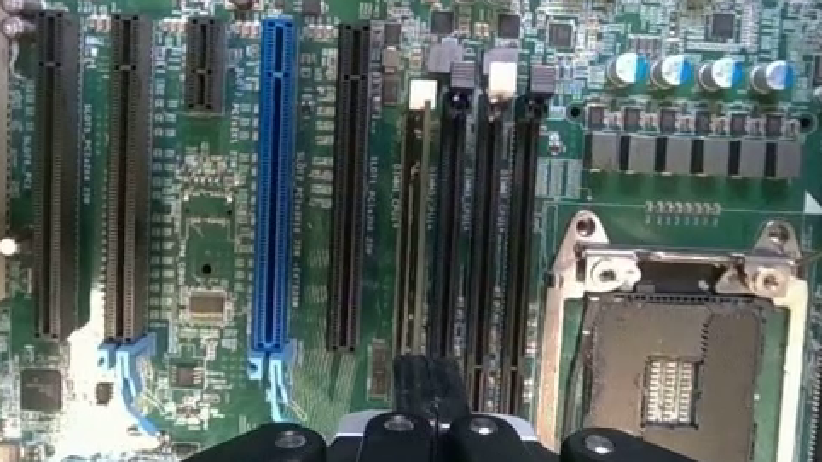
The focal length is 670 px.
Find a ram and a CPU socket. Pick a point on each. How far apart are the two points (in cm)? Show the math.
Ram: pixel (416, 227), depth ≈ 18.7 cm
CPU socket: pixel (672, 362), depth ≈ 19.2 cm
Difference across the image ≈ 8.4 cm
Depth difference = 19.2 - 18.7 = 0.5 cm
Total distance = √(difference across the image² + depth difference²) = √(8.4² + 0.5²) = 8.4 cm
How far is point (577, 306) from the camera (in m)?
0.191
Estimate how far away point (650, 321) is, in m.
0.191
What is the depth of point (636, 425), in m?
0.192
